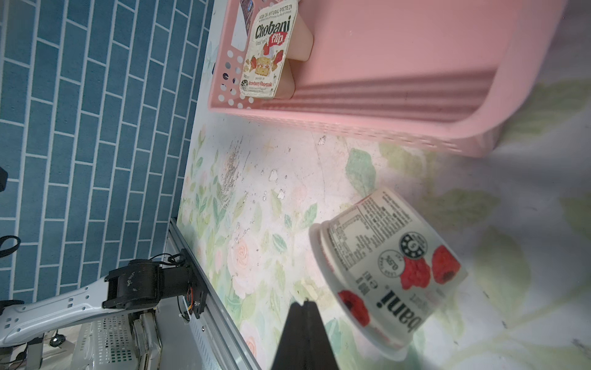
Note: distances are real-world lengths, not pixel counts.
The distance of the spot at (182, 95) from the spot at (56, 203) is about 17 inches.
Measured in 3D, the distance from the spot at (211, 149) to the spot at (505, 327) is 22 inches.
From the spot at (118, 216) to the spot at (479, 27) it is 34 inches.
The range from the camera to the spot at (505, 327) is 5 inches.
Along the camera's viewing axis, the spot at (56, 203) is 22 inches out.
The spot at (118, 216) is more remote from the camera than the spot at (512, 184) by 20 inches.
